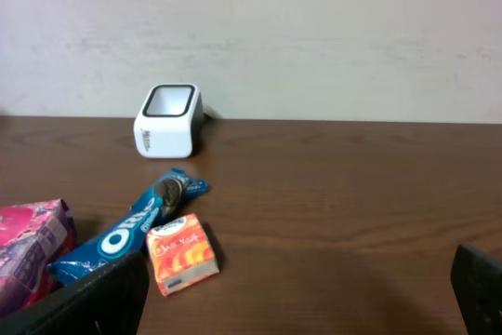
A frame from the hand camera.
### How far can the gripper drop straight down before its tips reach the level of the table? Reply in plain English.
I'd estimate 6.3 inches.

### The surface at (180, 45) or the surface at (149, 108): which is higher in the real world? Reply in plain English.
The surface at (180, 45) is higher.

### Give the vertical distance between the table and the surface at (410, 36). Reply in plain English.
It's 6.3 inches up.

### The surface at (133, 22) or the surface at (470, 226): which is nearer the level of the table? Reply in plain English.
It's the surface at (470, 226).

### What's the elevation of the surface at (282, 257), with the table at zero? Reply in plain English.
Its height is 0.0 inches.

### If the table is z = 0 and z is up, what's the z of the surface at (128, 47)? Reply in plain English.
Its height is 5.4 inches.

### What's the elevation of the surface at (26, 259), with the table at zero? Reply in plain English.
Its height is 2.0 inches.

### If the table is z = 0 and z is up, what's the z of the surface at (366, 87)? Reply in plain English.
Its height is 2.7 inches.

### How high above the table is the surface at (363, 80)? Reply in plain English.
Its height is 3.2 inches.

